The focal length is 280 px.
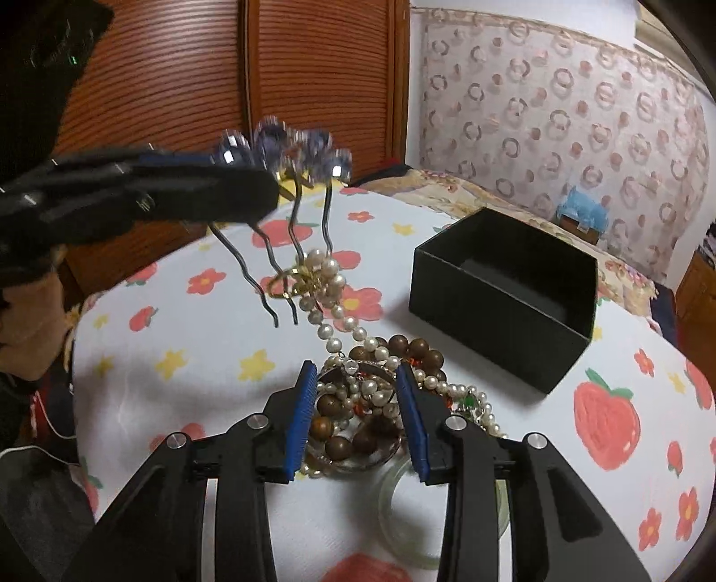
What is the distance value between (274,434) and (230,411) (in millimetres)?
101

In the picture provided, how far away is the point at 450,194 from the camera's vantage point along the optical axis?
1152 millimetres

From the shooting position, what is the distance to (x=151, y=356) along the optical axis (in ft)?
0.589

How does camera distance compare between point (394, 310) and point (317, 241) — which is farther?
point (317, 241)

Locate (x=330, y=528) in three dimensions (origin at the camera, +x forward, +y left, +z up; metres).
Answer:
(0.101, 0.013, -0.111)

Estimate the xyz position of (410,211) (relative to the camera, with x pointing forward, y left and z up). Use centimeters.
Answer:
(36.8, -7.5, 12.7)

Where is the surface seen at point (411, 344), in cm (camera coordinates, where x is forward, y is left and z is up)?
(17.6, -3.5, -2.8)

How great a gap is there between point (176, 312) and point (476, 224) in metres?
0.299

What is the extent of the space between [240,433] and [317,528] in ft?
0.271

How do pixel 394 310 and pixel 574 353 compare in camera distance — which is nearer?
pixel 574 353

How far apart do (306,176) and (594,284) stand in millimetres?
221

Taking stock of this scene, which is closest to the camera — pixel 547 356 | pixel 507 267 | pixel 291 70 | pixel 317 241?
pixel 547 356

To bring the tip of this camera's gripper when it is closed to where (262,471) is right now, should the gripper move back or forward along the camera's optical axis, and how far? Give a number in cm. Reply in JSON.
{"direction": "back", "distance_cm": 6.9}

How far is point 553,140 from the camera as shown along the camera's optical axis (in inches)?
49.66

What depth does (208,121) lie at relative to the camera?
618mm

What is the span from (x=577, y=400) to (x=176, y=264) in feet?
1.374

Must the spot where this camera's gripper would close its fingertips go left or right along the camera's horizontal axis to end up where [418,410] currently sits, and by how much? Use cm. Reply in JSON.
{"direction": "right", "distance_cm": 1.9}

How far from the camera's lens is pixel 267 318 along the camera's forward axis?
21.4 cm

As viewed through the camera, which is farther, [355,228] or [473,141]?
[473,141]

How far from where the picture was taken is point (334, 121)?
0.915 m

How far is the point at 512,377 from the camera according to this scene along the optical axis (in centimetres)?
16.4

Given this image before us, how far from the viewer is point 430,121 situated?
1823 mm

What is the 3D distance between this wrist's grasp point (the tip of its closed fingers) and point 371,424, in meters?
0.028

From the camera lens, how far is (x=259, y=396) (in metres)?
0.160

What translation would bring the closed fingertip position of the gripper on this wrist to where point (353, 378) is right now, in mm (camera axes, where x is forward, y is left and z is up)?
(13, 3, -4)

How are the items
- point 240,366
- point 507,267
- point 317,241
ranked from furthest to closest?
1. point 317,241
2. point 507,267
3. point 240,366

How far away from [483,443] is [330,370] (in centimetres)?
10.1
